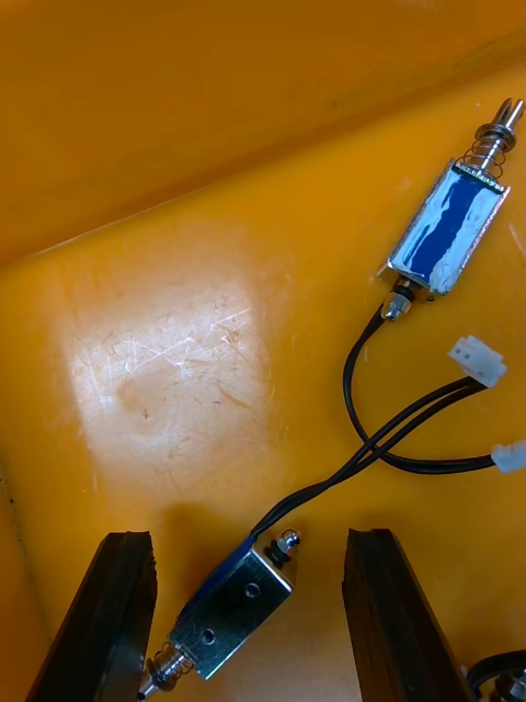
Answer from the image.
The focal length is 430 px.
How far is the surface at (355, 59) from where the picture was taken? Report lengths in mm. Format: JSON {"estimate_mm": 94}
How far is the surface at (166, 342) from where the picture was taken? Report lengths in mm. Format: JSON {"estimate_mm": 122}
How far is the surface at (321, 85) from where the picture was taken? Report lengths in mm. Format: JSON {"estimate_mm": 99}
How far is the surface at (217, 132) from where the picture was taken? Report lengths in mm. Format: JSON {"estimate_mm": 103}
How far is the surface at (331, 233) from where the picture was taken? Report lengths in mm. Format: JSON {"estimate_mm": 118}
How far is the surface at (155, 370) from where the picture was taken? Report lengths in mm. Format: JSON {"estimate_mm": 122}
